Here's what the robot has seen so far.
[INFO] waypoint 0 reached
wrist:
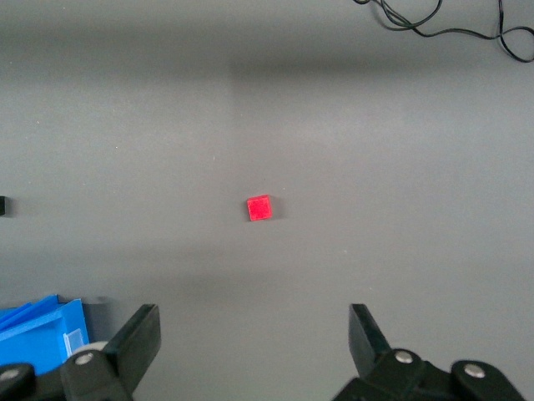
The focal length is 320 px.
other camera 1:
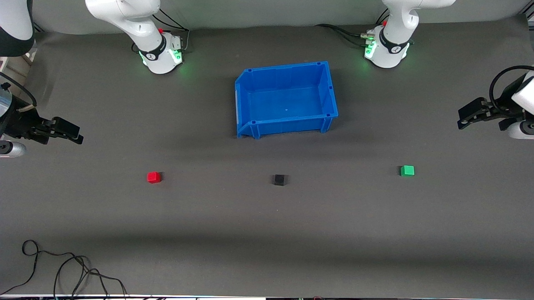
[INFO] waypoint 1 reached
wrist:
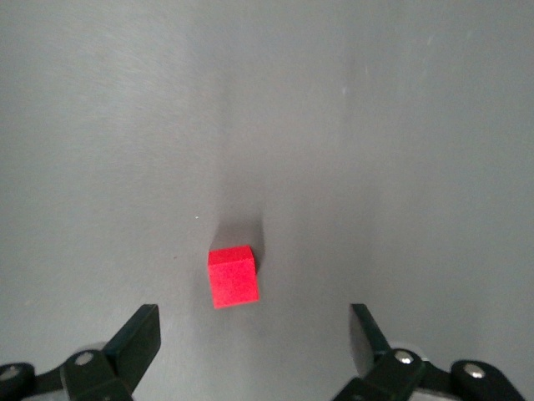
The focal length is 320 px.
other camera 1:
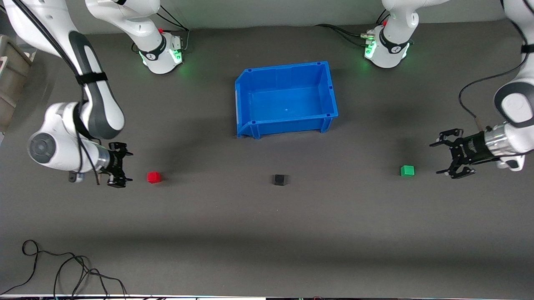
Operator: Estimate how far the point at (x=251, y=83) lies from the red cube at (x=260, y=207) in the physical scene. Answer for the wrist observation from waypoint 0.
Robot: Approximately 8.6 inches.
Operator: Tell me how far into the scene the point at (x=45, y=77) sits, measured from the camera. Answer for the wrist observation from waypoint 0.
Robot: Estimated at 22.4 inches.
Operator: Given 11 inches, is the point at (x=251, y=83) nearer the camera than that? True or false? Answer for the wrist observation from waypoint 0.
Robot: false
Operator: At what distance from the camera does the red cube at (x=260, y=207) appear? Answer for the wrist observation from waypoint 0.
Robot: The camera is 22.5 inches from the red cube at (x=260, y=207).
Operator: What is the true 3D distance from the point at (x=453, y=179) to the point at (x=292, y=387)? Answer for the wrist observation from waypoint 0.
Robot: Straight line: 19.6 inches.
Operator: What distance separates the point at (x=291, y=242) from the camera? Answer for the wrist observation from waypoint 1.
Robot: Depth: 11.0 inches.
